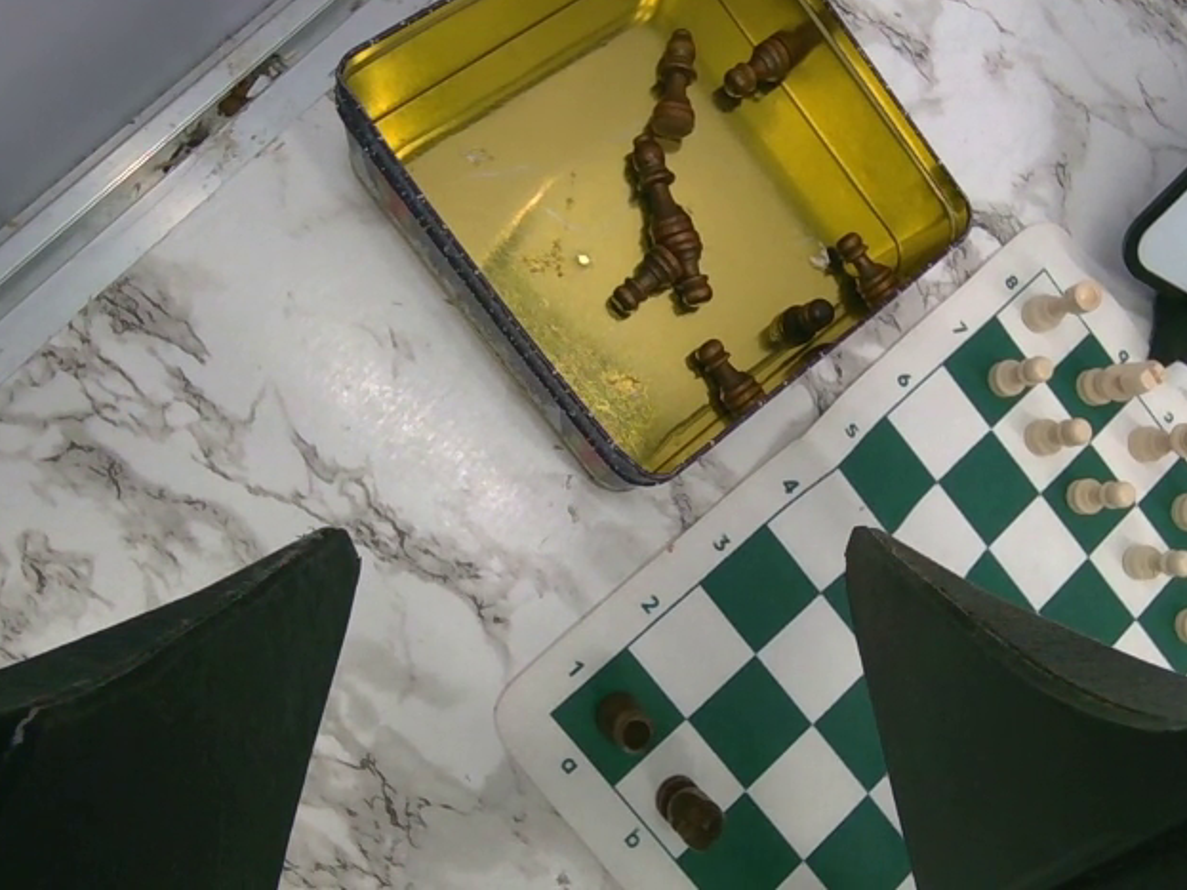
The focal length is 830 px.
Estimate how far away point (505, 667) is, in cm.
30.3
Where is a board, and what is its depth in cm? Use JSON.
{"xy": [717, 637], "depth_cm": 32.2}
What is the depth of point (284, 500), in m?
0.291
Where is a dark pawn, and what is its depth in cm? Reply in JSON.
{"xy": [673, 119], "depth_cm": 32.2}
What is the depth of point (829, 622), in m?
0.334
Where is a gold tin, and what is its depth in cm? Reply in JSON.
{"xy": [498, 98], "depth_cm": 32.0}
